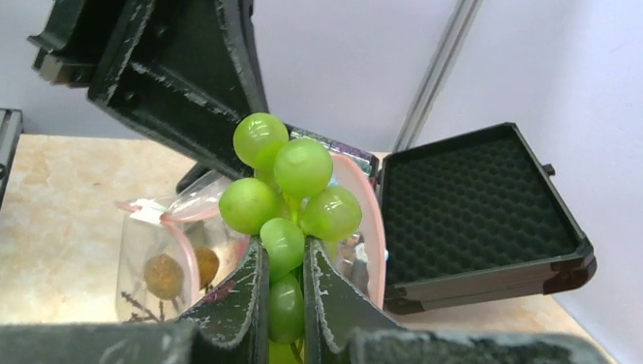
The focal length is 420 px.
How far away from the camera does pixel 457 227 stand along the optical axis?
1.683 ft

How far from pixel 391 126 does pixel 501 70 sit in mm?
248

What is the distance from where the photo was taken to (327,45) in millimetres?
743

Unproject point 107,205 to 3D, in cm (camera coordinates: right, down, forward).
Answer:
(-26.3, 2.9, 50.2)

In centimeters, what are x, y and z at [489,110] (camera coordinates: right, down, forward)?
(30.4, -12.9, 77.5)

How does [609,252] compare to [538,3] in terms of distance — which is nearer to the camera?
[609,252]

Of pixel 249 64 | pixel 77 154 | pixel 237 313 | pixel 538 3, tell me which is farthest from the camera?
pixel 538 3

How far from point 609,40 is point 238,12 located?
2.061 feet

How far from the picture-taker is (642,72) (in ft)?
1.852

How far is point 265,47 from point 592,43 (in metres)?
0.492

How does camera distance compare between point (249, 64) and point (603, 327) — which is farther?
point (603, 327)

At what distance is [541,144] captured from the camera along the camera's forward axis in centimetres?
68.7

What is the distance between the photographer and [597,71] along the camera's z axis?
2.011ft

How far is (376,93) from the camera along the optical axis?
0.850m

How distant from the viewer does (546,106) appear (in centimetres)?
67.9

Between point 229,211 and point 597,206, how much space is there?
640mm

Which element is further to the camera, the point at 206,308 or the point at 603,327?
the point at 603,327

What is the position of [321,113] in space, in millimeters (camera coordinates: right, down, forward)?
(-2, -134, 827)

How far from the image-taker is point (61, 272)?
1.331 ft

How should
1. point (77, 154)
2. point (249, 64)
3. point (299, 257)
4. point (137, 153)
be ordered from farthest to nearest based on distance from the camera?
point (137, 153) → point (77, 154) → point (249, 64) → point (299, 257)

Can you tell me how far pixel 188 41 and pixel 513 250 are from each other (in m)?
0.399

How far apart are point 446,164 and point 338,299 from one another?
1.965 ft

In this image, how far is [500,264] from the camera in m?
0.434
